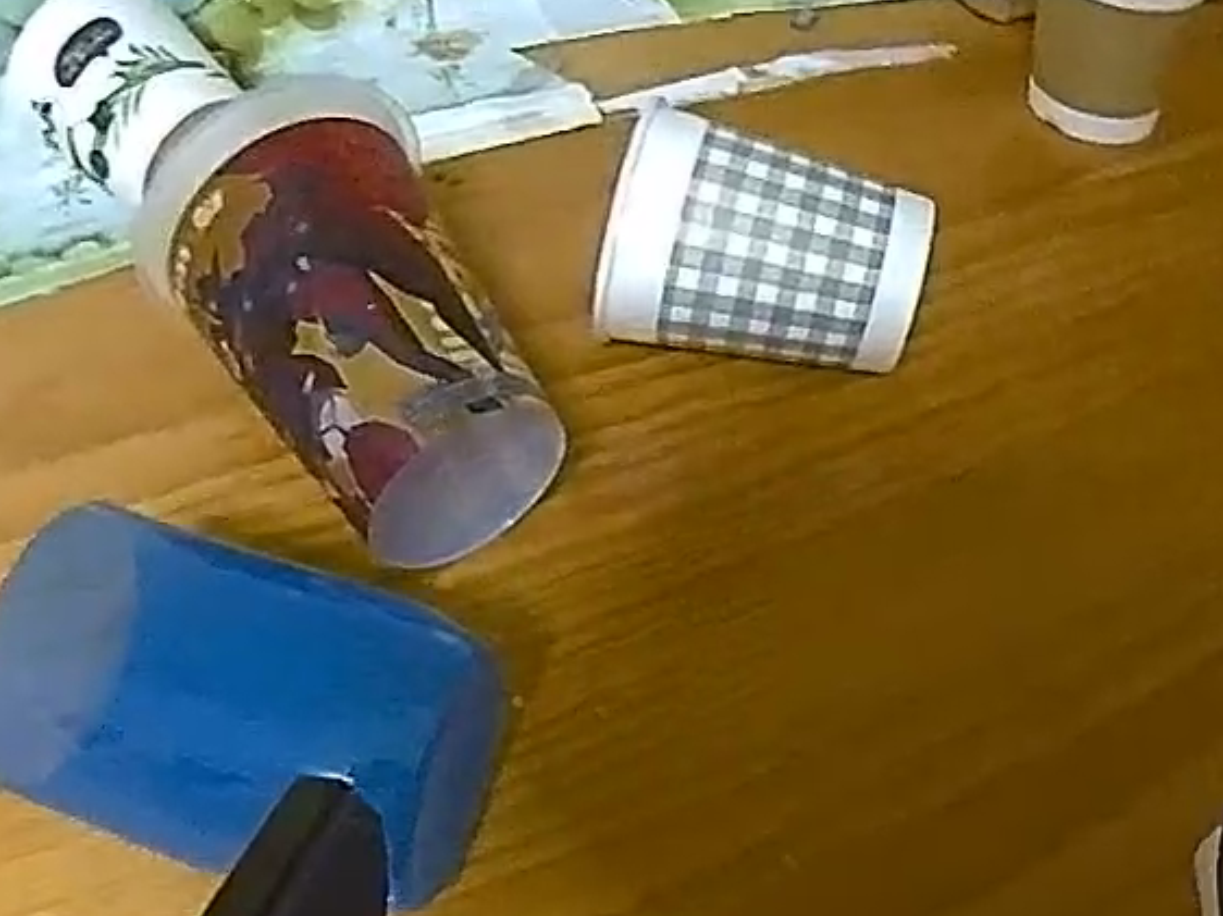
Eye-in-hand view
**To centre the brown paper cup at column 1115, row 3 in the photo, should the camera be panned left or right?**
right

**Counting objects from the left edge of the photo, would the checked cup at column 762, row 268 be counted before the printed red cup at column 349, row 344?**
no

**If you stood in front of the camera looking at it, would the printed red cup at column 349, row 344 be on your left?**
no

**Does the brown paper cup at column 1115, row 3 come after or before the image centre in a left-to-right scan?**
after

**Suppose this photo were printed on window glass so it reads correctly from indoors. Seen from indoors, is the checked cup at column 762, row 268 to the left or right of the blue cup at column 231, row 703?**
right

